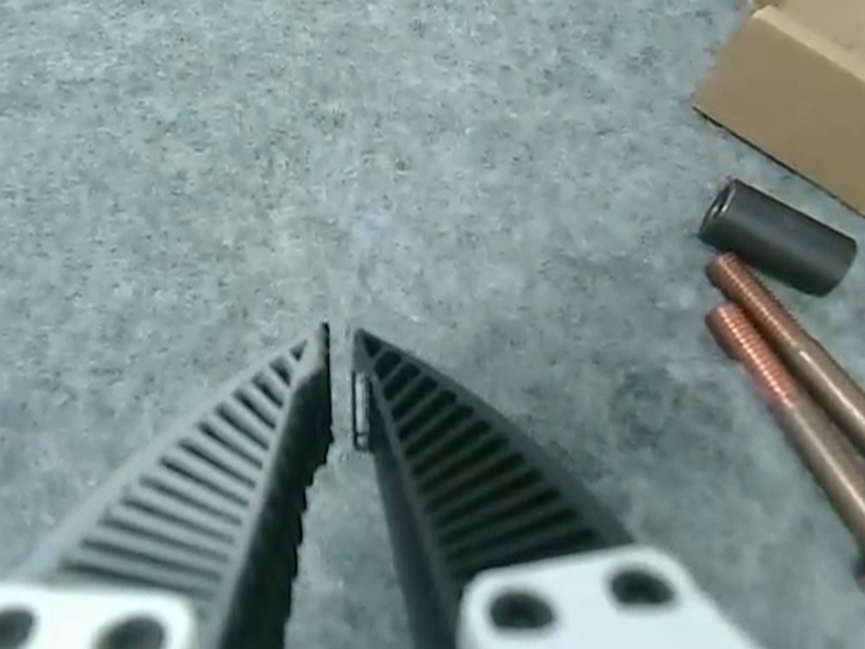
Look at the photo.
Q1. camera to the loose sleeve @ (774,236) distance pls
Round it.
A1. around 18 cm

